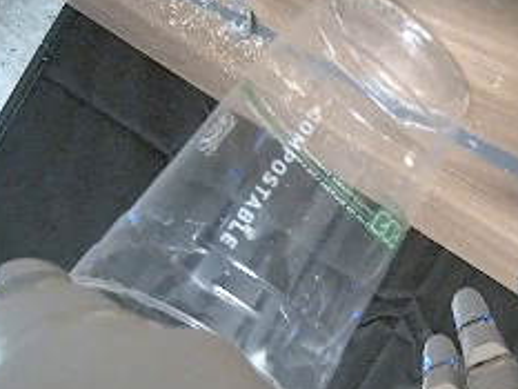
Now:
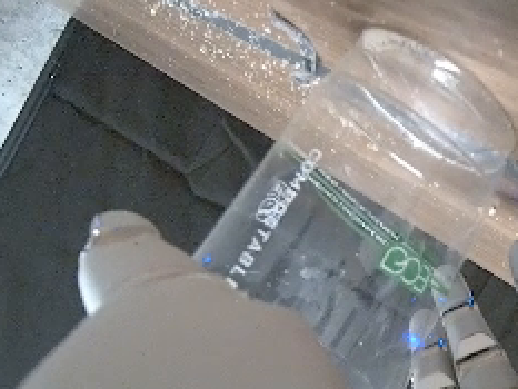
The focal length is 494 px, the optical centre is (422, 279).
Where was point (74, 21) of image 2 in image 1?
[68, 7]
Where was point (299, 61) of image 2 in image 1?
[241, 21]
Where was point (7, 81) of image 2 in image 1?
[1, 62]
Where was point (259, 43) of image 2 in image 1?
[210, 6]
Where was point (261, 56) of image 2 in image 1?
[215, 21]
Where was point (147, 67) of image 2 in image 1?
[136, 53]
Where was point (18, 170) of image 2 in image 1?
[8, 147]
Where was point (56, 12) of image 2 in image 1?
out of view
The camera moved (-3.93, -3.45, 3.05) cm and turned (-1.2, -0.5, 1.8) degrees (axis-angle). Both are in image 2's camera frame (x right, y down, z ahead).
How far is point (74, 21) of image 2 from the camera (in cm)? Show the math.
In image 1: (68, 7)
Lens distortion: small, but non-square pixels can throw off triangulation
Depth ≈ 79.4 cm
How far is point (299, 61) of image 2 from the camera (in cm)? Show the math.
In image 1: (241, 21)
Lens distortion: small, but non-square pixels can throw off triangulation
Depth ≈ 22.2 cm
